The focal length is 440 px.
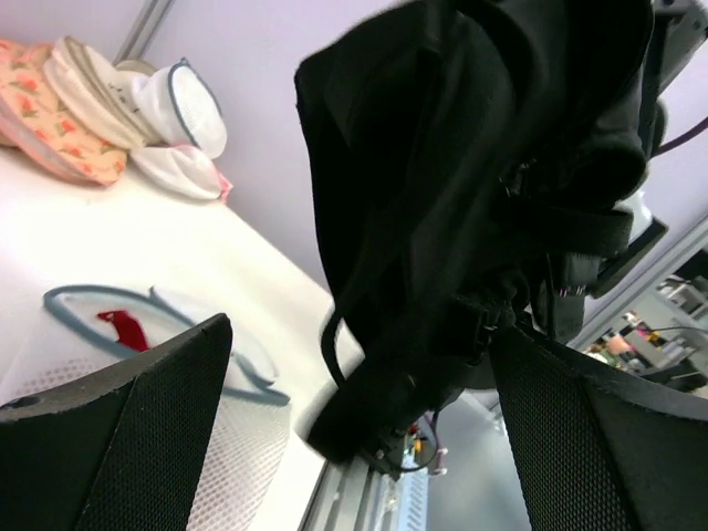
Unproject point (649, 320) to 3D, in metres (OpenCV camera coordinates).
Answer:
(0.629, 0.115, 0.930)

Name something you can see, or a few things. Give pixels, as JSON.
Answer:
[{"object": "bra", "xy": [465, 166]}]

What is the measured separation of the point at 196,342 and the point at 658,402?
10.7cm

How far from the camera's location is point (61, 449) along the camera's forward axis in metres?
0.067

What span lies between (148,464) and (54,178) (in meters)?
0.567

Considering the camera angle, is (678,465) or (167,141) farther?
(167,141)

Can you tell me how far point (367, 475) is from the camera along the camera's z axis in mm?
496

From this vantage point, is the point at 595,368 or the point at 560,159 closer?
the point at 595,368

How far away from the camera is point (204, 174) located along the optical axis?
2.223 feet

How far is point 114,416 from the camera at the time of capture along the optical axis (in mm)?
80

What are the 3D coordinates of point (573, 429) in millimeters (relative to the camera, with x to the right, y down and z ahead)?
(44, 33, 88)

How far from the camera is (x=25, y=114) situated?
508 millimetres

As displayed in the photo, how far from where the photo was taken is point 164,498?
0.100 m

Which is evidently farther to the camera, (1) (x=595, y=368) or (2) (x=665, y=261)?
(2) (x=665, y=261)

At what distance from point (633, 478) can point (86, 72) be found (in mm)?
744

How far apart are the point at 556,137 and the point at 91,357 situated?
0.743ft

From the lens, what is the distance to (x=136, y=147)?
0.657 meters

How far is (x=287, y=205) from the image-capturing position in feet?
2.834
